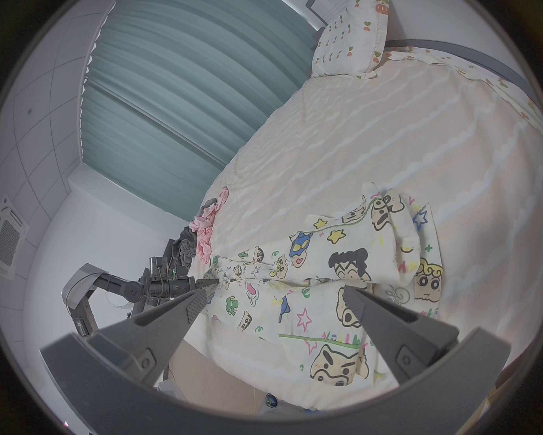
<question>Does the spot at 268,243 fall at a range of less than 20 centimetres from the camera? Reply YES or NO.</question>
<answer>NO</answer>
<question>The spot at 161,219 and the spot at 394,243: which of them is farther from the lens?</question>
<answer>spot at 161,219</answer>
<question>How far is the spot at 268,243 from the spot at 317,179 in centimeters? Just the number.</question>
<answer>17.6</answer>
